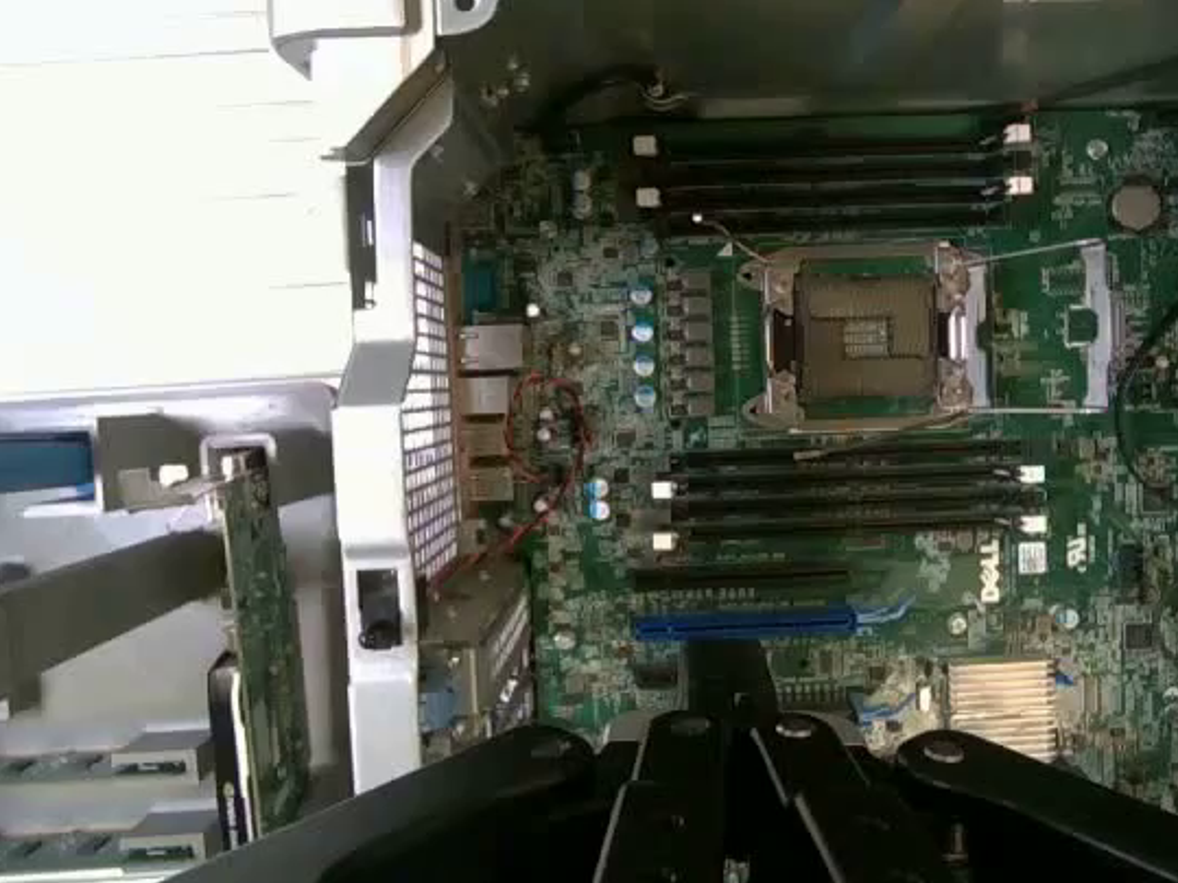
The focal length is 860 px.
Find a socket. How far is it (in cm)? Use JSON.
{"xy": [866, 333], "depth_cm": 35.6}
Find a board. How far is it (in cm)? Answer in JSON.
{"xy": [591, 350], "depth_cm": 36.1}
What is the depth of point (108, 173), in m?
0.37
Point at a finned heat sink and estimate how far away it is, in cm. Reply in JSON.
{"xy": [1015, 693], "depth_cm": 36.1}
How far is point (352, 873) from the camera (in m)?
0.08
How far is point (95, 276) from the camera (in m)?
0.37
